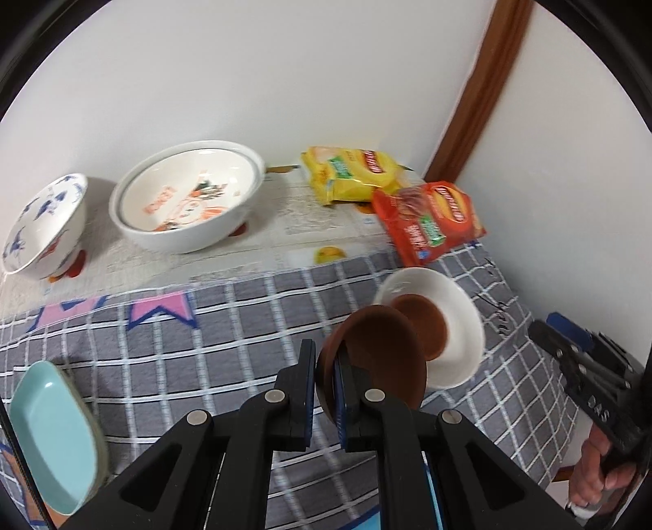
The photo places the small brown bowl seen at <383, 359> at a depth of 0.129 m.
Of point <175, 149> and the white bowl seen at <461, 326>, the camera is farther from point <175, 149>.
Between point <309, 383> and point <255, 146>, the object deeper in the scene is point <255, 146>.
Measured in 3D, the distance from point <440, 156> to the small brown bowl seen at <383, 359> is 0.556 m.
The distance from the camera to point <345, 155> comes out to 0.345 m.
Out of point <440, 156> and point <157, 357>, closest to the camera is point <157, 357>.
From the lens, point <509, 195> is about 0.394 m away.
